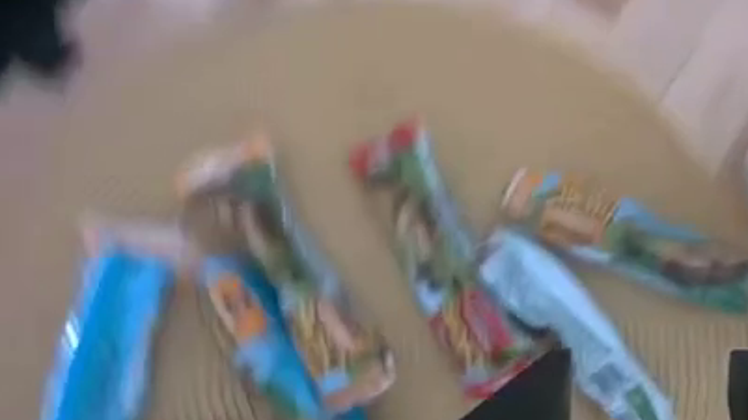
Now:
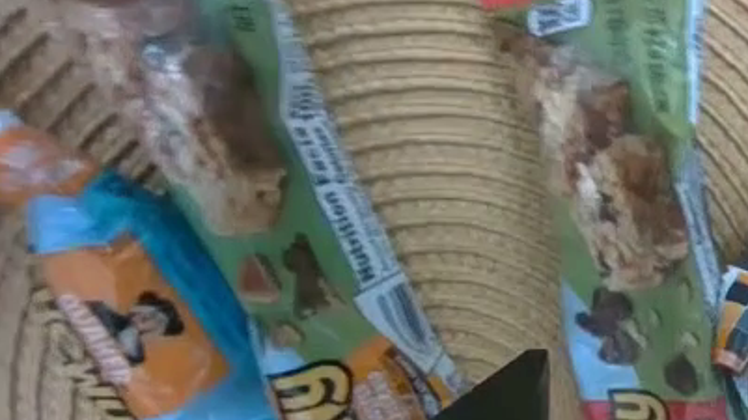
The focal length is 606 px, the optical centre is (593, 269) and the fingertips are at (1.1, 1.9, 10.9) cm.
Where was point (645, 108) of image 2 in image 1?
[416, 187]
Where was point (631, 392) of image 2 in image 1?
[445, 301]
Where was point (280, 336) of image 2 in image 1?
[288, 291]
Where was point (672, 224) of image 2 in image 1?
[433, 226]
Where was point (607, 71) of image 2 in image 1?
[399, 179]
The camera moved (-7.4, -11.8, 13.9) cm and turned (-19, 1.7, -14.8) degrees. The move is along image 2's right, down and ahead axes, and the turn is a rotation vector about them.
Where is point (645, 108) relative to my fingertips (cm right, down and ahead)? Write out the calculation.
Same point in image 1: (416, 187)
Lens distortion: small
Corrected for the turn = (416, 187) rotated by (19, -1.7, 14.8) degrees = (432, -89)
Disparity in x = 432 - 645 = -213 px
Pixels from centre = 432 - 593 = -161 px
Depth = (focal length × move right - pixels from centre × move ahead) / disparity = (606 × (-7.4) - (-161) × 13.9) / (-213) = (-4484.4 - (-2237.9)) / (-213) = -2246.5 / (-213) = 10.5 cm
Right of the camera = (x - centre x) × depth / focal length = (645 - 593) × 10.5 / 606 = 0.9 cm
Down from the camera = (y - centre y) × depth / focal length = (108 - 269) × 10.5 / 606 = -2.8 cm
From the fingertips = (right, down, depth) - fingertips = (0.9, -2.8, 10.5) - (1.1, 1.9, 10.9) = (-0.2, -4.7, -0.4) cm
Is that point where the fingertips would close? no
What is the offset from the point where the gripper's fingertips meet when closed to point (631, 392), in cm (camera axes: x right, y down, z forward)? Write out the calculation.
Same point in image 1: (445, 301)
Lens distortion: small
Corrected for the turn = (445, 301) rotated by (19, -1.7, 14.8) degrees = (442, 53)
Disparity in y = 53 - 392 = -339 px
Pixels from centre = 53 - 269 = -216 px
Depth = (focal length × move down - pixels from centre × move ahead) / disparity = (606 × (-11.8) - (-216) × 13.9) / (-339) = (-7150.8 - (-3002.4)) / (-339) = -4148.4 / (-339) = 12.2 cm
Right of the camera = (x - centre x) × depth / focal length = (631 - 593) × 12.2 / 606 = 0.8 cm
Down from the camera = (y - centre y) × depth / focal length = (392 - 269) × 12.2 / 606 = 2.5 cm
From the fingertips = (right, down, depth) - fingertips = (0.8, 2.5, 12.2) - (1.1, 1.9, 10.9) = (-0.3, 0.6, 1.3) cm
Is that point where the fingertips would close? maybe
